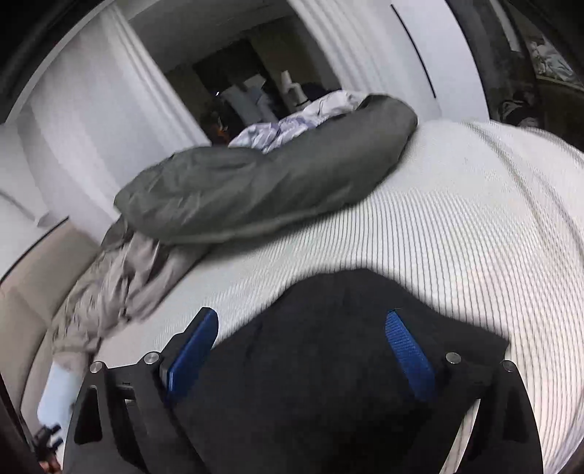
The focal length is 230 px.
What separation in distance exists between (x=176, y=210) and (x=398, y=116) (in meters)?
0.603

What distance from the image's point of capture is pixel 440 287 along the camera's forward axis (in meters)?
0.220

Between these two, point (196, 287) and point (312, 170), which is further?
point (196, 287)

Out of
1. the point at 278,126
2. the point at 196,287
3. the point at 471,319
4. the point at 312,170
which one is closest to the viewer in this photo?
the point at 471,319

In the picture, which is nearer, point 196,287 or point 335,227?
point 335,227

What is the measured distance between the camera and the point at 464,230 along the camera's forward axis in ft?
0.808

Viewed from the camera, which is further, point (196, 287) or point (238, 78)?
point (238, 78)

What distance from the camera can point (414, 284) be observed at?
0.799ft

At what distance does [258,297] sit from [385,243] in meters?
0.233

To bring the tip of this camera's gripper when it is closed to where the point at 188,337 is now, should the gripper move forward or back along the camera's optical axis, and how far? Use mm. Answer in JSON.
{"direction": "back", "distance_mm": 46}

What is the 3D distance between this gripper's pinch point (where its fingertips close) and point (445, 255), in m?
0.222

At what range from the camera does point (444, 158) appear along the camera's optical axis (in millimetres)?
373

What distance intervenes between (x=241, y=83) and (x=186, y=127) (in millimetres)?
2355

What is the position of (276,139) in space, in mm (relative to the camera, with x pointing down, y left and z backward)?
(-514, 104, -945)

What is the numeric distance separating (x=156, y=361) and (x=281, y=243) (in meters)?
0.420

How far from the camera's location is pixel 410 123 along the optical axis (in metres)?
0.471

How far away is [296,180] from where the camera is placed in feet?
1.267

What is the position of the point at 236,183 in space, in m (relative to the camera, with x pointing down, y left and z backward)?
(-0.131, 0.122, -0.415)

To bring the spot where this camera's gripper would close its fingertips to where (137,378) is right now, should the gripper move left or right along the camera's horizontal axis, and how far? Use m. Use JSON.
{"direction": "left", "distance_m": 0.059}

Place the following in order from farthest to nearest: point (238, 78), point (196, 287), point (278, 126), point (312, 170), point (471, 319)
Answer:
point (238, 78) > point (278, 126) > point (196, 287) > point (312, 170) > point (471, 319)

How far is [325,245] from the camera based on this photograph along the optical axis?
15.55 inches

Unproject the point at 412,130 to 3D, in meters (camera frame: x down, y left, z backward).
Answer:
(-0.319, -0.301, -0.477)

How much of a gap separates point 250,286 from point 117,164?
173.9cm

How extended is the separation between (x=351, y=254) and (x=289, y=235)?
178 millimetres

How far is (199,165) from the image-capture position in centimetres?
62.5

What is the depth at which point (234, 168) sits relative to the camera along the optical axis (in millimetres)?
588

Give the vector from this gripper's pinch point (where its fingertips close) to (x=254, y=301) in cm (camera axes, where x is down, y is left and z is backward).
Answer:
(5.3, 7.8, -25.3)
